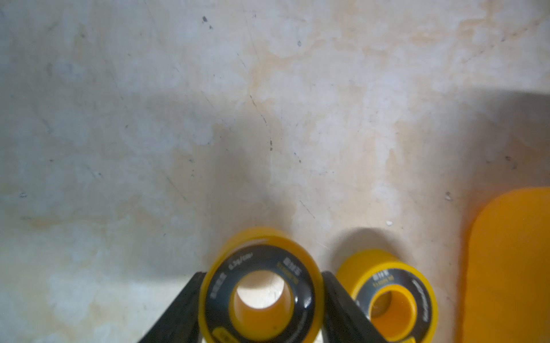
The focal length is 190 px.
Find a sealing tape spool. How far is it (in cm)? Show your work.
Location: (258, 249)
Edge pixels: (201, 285), (323, 285)
Size in pixels = 323 - 201 = 122 px
Real size ≈ 4.6 cm
Distance from the camera = focal length × real size / size in pixels = 190 × 4.6 / 122 = 7.2 cm
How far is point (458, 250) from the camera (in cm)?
12.8
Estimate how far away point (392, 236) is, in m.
0.125
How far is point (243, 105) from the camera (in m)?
0.120
